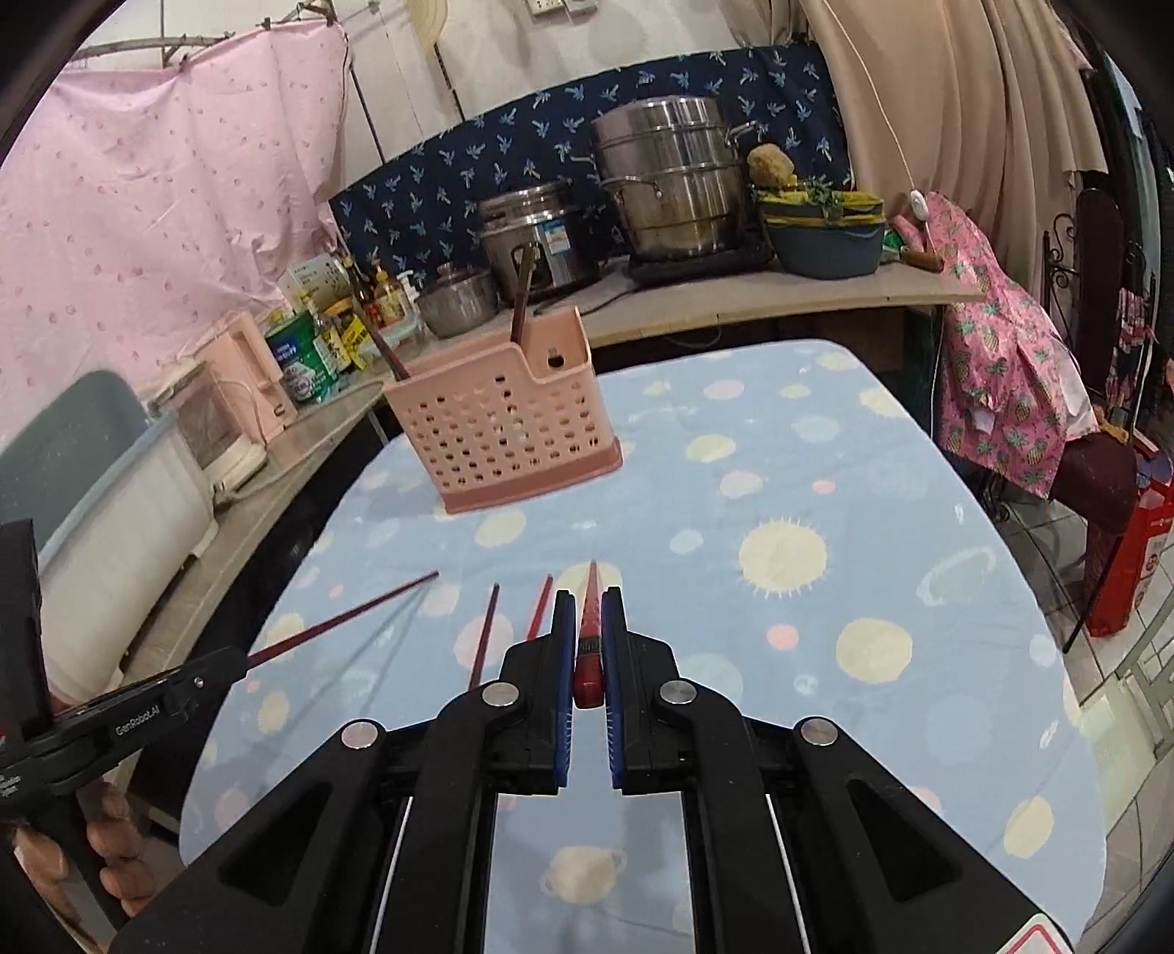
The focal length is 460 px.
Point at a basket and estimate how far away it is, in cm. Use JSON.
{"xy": [500, 426], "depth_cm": 39.2}
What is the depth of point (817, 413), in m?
0.399
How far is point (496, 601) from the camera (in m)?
0.334
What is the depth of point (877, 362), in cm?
71.6
